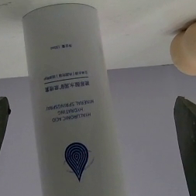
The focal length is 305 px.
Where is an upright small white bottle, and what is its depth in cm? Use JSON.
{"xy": [76, 144], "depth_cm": 14.6}
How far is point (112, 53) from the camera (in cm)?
32.1
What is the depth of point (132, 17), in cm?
20.0
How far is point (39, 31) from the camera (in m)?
0.156
